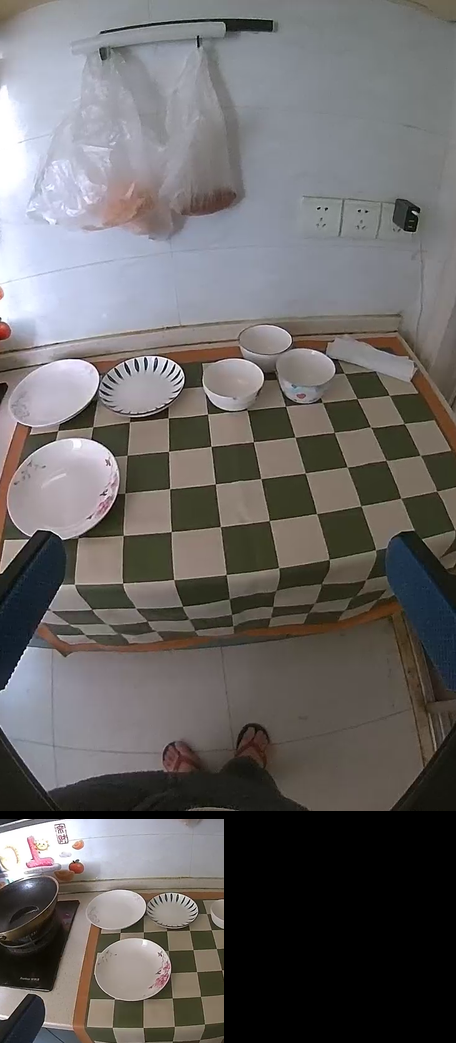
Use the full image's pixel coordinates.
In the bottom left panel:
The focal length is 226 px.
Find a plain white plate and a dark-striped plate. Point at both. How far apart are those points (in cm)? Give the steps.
Plain white plate: pixel (116, 909), depth ≈ 81.0 cm
Dark-striped plate: pixel (173, 909), depth ≈ 79.2 cm
Difference in the image plane ≈ 20.3 cm
Depth difference = 81.0 - 79.2 = 1.8 cm
Straight-line distance = √(difference in the image plane² + depth difference²) = √(20.3² + 1.8²) = 20.4 cm
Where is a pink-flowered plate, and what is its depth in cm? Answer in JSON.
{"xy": [132, 968], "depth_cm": 62.9}
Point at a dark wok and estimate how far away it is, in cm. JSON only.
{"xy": [17, 909], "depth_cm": 74.3}
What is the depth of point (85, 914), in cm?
80.6
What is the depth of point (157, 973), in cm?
60.2
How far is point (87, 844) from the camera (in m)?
0.76
